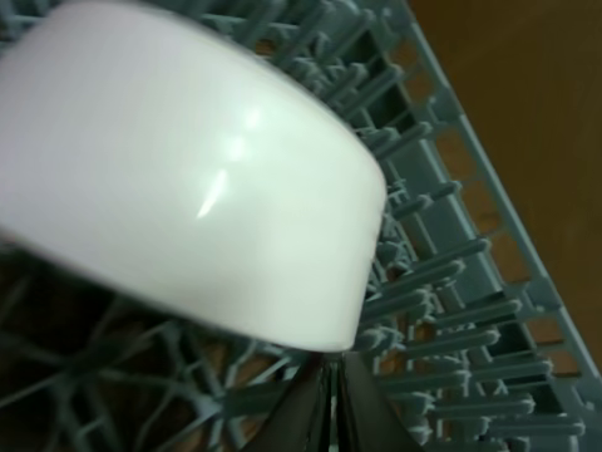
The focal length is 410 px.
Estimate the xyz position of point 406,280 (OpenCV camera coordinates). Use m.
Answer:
(0.086, 0.044, 0.322)

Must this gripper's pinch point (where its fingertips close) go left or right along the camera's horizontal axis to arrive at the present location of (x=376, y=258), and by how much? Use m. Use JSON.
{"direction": "right", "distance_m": 0.058}

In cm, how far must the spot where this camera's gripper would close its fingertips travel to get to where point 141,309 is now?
14.8

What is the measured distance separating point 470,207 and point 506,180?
0.21 m

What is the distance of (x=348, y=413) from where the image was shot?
67 mm

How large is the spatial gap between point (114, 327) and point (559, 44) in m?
0.56

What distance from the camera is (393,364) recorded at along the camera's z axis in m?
0.32

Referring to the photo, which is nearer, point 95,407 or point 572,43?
point 95,407

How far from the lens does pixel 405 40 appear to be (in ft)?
1.25

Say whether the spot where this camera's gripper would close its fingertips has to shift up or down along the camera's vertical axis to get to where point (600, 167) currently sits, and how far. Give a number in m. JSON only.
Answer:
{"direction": "up", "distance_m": 0.106}

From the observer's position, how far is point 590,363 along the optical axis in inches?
12.99

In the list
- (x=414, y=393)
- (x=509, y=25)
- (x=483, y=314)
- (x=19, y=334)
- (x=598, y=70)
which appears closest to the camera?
(x=19, y=334)

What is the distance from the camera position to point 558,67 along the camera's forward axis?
1.569 ft

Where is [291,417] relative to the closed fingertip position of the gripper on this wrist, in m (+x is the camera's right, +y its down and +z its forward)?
(-0.009, -0.004, -0.030)

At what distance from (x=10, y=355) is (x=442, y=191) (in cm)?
32.4

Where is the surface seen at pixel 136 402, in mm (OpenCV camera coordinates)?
(-77, 83, 197)

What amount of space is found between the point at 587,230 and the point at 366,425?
56.5 centimetres

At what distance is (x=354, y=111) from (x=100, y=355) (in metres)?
0.30

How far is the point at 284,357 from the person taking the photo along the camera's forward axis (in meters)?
0.25

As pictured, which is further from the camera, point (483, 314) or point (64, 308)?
point (483, 314)

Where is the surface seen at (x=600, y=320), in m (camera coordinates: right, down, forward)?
(0.395, 0.125, 0.505)

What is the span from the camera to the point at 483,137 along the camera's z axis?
1.862 ft

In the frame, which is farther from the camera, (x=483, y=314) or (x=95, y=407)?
(x=483, y=314)

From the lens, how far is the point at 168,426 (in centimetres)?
20.2

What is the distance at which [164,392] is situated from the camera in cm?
20.6

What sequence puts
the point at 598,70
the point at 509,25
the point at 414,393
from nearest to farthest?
1. the point at 414,393
2. the point at 598,70
3. the point at 509,25

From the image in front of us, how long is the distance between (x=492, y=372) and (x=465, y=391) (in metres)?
0.03
